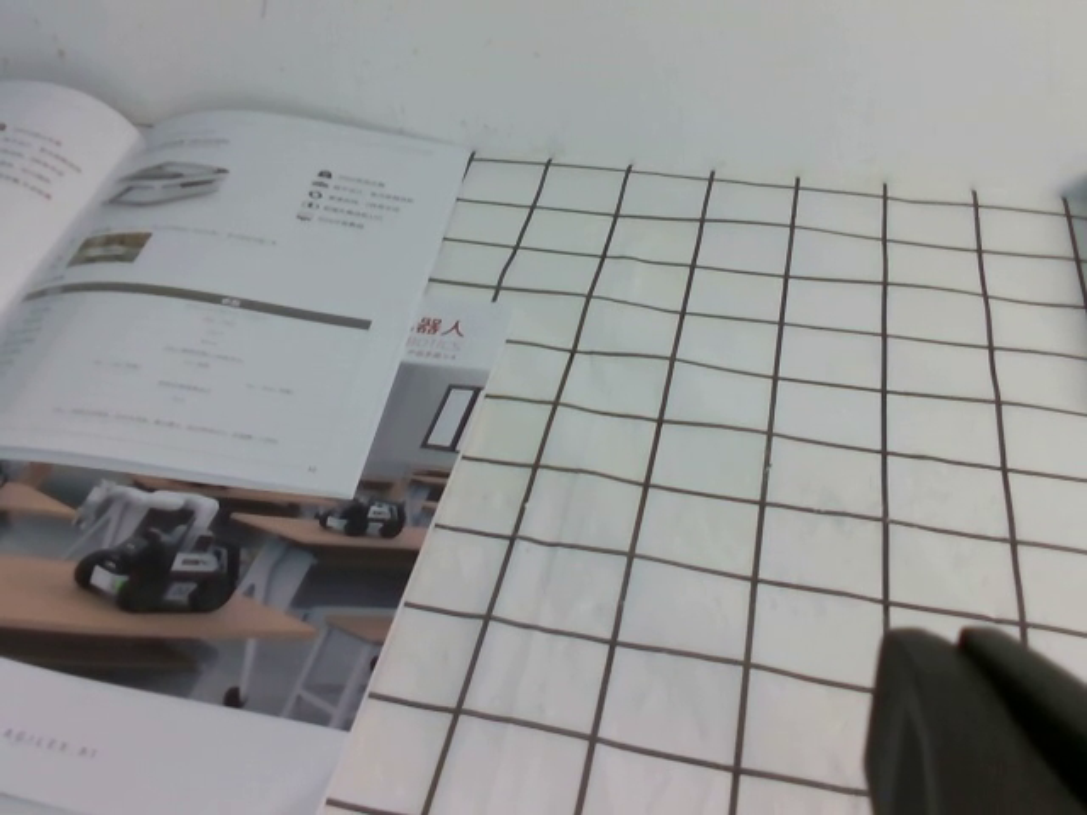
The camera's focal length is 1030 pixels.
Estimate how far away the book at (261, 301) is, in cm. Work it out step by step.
Actual size ≈ 19.6 cm
Opposite edges: (40, 274), (413, 320)
Size in pixels = √((413 − 40)² + (320 − 274)²) = 376 px
Depth = focal length × actual size / size in pixels = 1030 × 19.6 / 376 = 53.7 cm
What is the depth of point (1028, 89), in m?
0.532
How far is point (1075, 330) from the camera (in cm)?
49.3
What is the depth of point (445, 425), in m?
0.454
